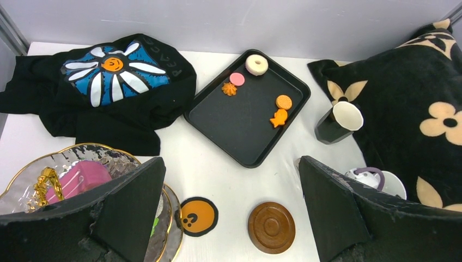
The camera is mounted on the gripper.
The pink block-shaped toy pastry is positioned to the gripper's left.
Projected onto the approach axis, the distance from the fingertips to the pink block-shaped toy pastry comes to 44 millimetres.
